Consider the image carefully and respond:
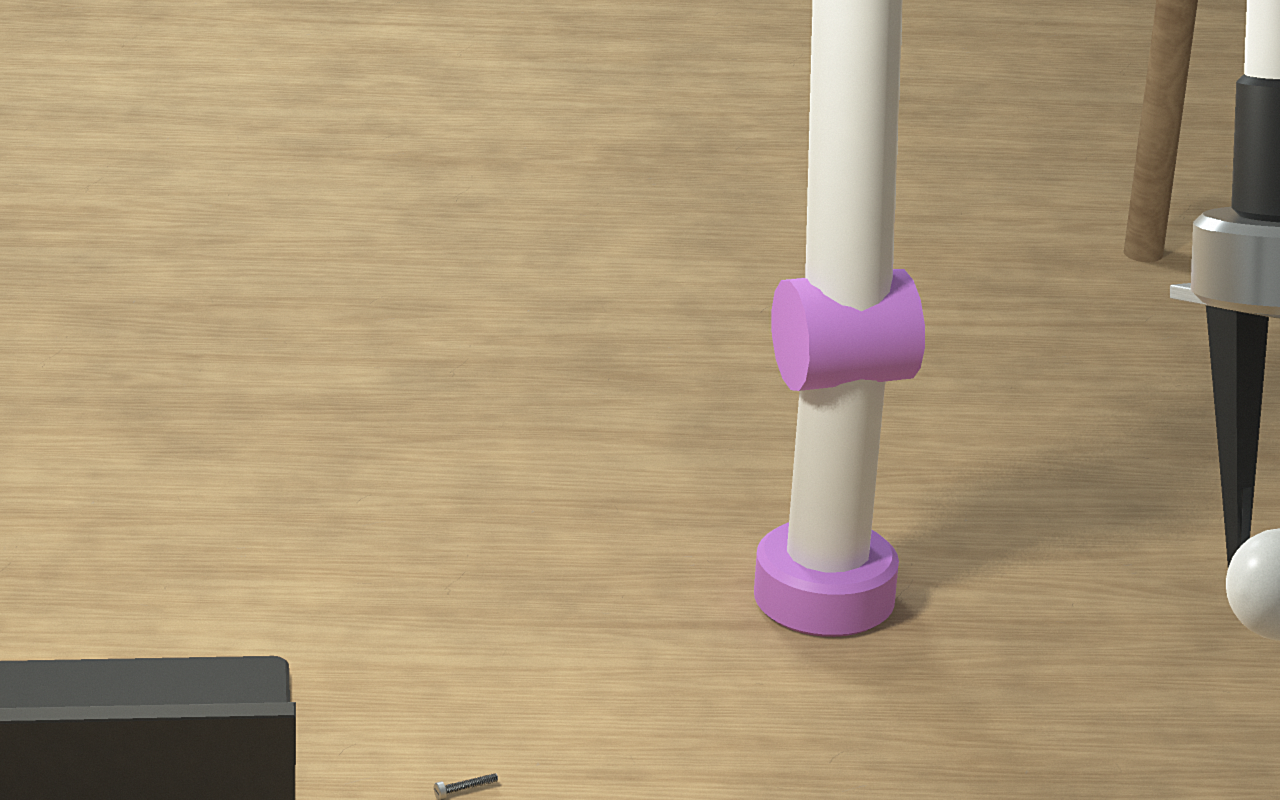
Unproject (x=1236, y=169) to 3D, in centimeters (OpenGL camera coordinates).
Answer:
(24.0, 9.3, -134.0)

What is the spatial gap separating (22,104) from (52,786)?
106.1cm

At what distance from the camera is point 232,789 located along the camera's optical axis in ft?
5.070

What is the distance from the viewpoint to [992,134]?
252.8cm

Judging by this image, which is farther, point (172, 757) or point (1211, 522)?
point (1211, 522)

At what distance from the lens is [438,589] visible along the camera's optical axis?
6.314ft

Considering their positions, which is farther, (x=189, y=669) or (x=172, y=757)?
(x=189, y=669)

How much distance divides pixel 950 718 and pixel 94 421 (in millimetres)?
590

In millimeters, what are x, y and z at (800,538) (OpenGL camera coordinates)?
(91, -79, -1893)

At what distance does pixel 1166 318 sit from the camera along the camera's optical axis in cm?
227.1

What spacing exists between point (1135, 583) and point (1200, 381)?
268 millimetres

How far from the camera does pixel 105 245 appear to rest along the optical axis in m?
2.293

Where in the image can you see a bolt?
[462,785]

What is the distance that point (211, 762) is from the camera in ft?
4.990

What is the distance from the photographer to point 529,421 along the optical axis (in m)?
2.104

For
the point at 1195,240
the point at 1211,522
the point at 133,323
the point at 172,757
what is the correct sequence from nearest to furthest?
the point at 1195,240 < the point at 172,757 < the point at 1211,522 < the point at 133,323

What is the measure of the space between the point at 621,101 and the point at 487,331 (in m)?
0.398

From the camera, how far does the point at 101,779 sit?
1.527 metres
